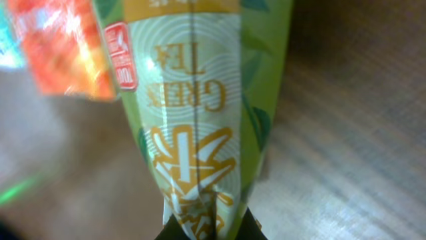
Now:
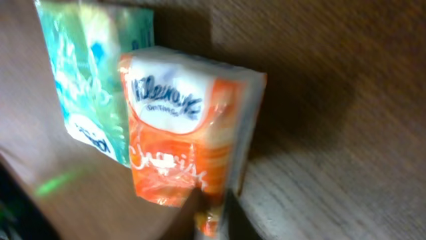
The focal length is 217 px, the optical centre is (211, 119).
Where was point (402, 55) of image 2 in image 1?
out of view
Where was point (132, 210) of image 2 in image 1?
[75, 157]
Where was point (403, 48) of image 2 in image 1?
out of view
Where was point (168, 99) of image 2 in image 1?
out of view
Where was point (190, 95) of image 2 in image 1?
out of view
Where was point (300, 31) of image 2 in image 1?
out of view
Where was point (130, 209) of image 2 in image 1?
[73, 158]
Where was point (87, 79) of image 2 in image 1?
out of view
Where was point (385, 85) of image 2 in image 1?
out of view
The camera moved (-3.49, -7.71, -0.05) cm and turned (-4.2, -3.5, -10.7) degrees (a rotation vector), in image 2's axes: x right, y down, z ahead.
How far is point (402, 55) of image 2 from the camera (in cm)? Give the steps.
In image 1: out of view, so can't triangulate
Estimated depth ≈ 6.8 cm
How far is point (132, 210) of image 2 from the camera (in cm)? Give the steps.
In image 1: (75, 157)
Lens distortion: small
Without the rotation = (75, 157) rotated by (4.2, 3.5, 10.7) degrees = (90, 116)
Disparity in y = 116 − 210 = -94 px
Pixels from centre = 116 − 119 = -3 px
Depth = (focal length × move down − pixels from centre × move ahead) ÷ disparity = (217 × (-7.71) − (-3) × (-0.05)) ÷ (-94) = (-1673.07 − 0.15) ÷ (-94) = -1673.22 ÷ (-94) = 17.8 cm
